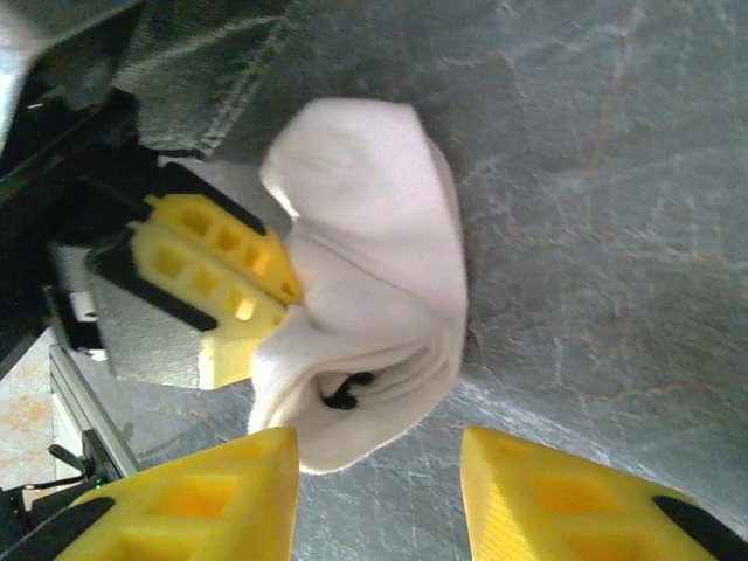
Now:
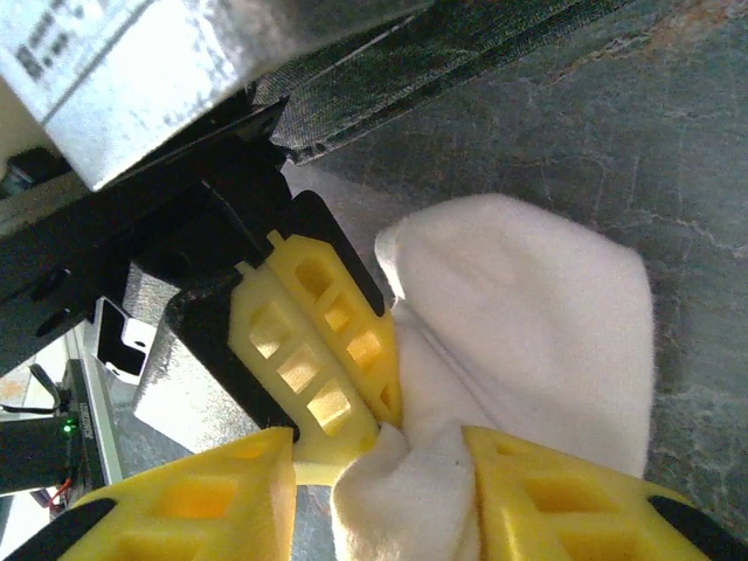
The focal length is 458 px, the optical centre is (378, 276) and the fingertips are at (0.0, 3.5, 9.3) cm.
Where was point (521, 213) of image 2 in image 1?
[333, 105]
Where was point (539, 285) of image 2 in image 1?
[362, 154]
